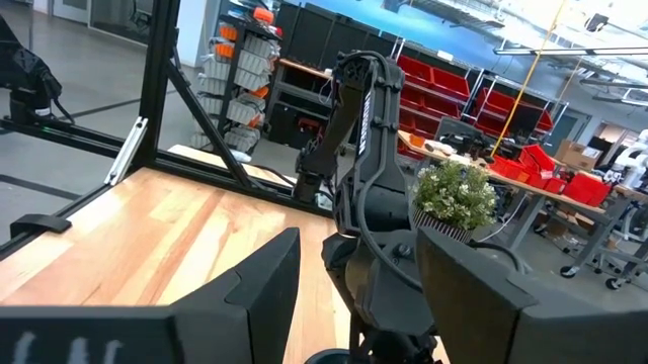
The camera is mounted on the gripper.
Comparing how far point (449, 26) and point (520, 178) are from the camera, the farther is point (449, 26).
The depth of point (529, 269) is 2.37 m.
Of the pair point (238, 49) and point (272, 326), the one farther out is point (238, 49).
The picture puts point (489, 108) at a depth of 3.47 m.
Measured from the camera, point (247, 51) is 2.08 m away.
